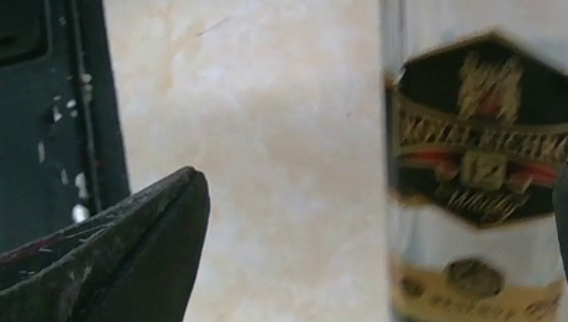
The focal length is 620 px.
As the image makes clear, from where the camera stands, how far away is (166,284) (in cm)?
12.9

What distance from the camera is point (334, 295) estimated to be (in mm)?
306

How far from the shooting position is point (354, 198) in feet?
1.049

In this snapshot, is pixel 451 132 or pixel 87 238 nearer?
pixel 87 238

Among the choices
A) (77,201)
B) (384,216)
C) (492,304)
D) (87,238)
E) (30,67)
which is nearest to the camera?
(87,238)

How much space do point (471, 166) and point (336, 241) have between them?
15.3cm

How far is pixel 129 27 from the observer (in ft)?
1.223

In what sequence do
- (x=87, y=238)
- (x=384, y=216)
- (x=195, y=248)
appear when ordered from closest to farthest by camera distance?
(x=87, y=238) → (x=195, y=248) → (x=384, y=216)

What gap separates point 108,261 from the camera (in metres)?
0.103

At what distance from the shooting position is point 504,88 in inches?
6.03

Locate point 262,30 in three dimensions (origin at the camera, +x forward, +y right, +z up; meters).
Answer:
(0.359, -0.011, 0.075)

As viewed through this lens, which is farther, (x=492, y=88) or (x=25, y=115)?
(x=25, y=115)

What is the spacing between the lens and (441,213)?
7.11 inches

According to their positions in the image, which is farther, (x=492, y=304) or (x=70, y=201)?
(x=70, y=201)

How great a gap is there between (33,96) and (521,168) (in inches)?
11.22

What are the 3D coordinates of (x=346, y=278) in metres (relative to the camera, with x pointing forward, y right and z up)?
(0.308, 0.032, -0.057)

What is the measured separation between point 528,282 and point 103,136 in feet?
0.806

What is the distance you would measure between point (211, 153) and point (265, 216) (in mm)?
46

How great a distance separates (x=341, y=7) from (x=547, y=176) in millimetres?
219

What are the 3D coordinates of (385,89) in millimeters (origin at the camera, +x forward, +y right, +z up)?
(176, 30, 21)

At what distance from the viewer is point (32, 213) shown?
341 millimetres

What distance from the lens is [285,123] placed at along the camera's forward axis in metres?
0.339

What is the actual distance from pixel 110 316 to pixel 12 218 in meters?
0.259
